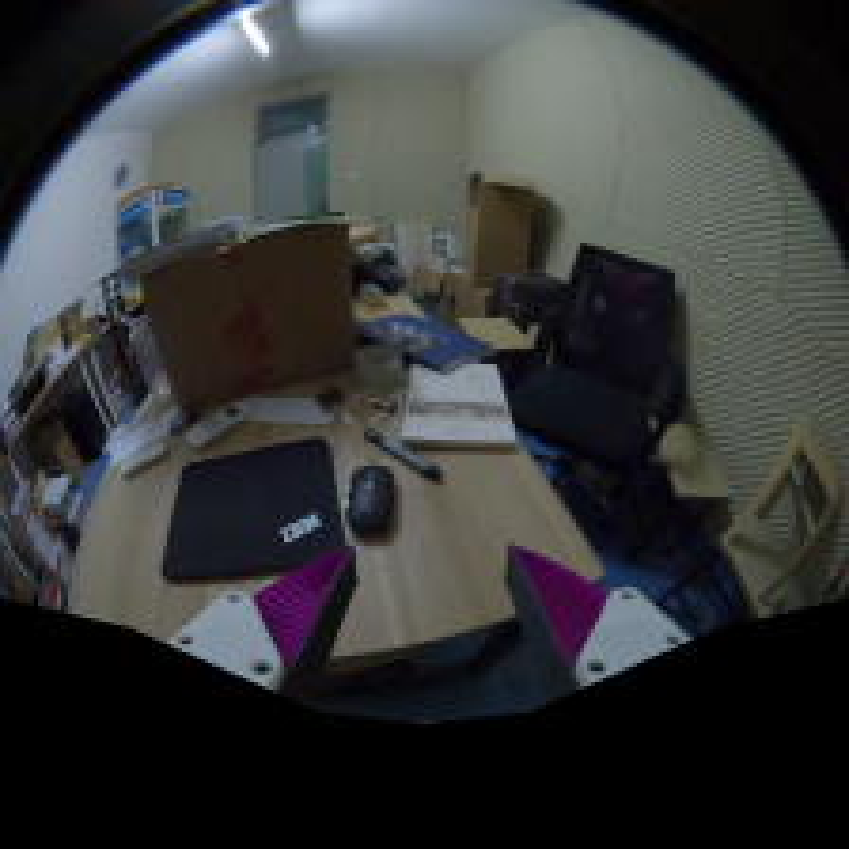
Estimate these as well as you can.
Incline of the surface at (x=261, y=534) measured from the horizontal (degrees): 1 degree
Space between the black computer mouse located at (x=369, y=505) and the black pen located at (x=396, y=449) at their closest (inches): 1.7 inches
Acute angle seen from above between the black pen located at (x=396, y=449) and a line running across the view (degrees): 39 degrees
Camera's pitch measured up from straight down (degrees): 52 degrees
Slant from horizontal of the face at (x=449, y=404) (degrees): 2 degrees
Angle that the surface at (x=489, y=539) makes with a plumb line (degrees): 90 degrees
